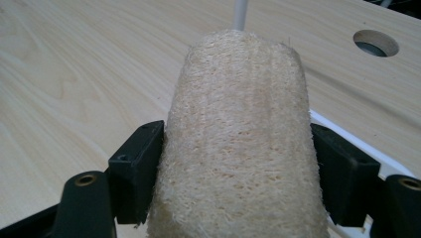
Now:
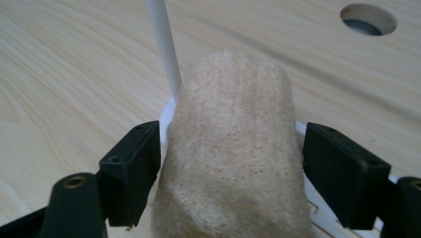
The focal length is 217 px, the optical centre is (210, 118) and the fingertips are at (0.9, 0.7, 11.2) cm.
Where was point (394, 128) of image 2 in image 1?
[393, 127]
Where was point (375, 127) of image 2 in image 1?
[378, 125]
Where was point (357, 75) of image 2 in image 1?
[365, 86]
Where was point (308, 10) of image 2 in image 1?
[326, 32]
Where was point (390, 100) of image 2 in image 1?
[390, 106]
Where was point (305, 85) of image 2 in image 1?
[323, 90]
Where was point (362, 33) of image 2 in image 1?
[370, 53]
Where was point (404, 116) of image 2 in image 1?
[401, 119]
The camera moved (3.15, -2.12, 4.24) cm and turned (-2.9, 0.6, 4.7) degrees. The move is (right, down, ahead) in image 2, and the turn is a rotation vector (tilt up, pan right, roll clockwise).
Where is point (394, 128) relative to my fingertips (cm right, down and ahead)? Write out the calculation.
Same point in image 1: (393, 127)
Lens distortion: small
With the camera's turn undone = (393, 127) rotated by (2.9, -0.6, -4.7) degrees = (389, 101)
Parallax in y = 101 − 128 = -27 px
Pixels from centre = 101 − 118 = -17 px
Depth = (focal length × move down − pixels from centre × move ahead) ÷ parallax = (217 × (-2.12) − (-17) × 4.24) ÷ (-27) = (-460.04 − (-72.08)) ÷ (-27) = -387.96 ÷ (-27) = 14.4 cm
Right of the camera ≈ 12.4 cm
Down from the camera ≈ 0.6 cm
Offset = (right, down, depth) − fingertips = (12.4, 0.6, 14.4) − (0.9, 0.7, 11.2) = (11.5, -0.1, 3.2) cm
Is that point where the fingertips would close? no
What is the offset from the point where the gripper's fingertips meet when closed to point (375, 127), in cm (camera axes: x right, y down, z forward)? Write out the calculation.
Same point in image 1: (378, 125)
Lens distortion: small
With the camera's turn undone = (378, 125) rotated by (2.9, -0.6, -4.7) degrees = (374, 100)
Parallax in y = 100 − 127 = -27 px
Pixels from centre = 100 − 118 = -18 px
Depth = (focal length × move down − pixels from centre × move ahead) ÷ parallax = (217 × (-2.12) − (-18) × 4.24) ÷ (-27) = (-460.04 − (-76.32)) ÷ (-27) = -383.72 ÷ (-27) = 14.2 cm
Right of the camera ≈ 11.0 cm
Down from the camera ≈ 0.6 cm
Offset = (right, down, depth) − fingertips = (11.0, 0.6, 14.2) − (0.9, 0.7, 11.2) = (10.1, -0.1, 3.0) cm
Is that point where the fingertips would close? no
